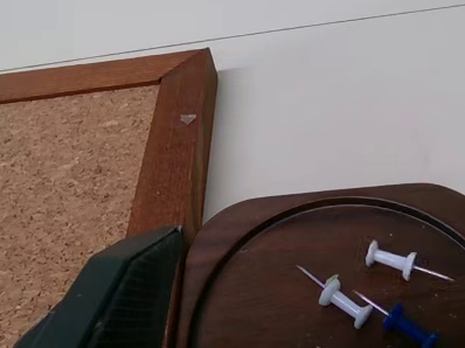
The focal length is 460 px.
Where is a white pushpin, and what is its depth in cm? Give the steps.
Pixel: (330, 297)
Edge pixels: (303, 267), (364, 321)
Span in the image = √((364 - 303)² + (321 - 267)²) = 81 px
Physical span ≈ 2.4 cm
Depth = focal length × physical span / span in the image = 460 × 2.4 / 81 = 13.6 cm
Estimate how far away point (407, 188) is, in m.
0.150
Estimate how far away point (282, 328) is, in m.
0.127
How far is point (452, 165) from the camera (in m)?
0.167
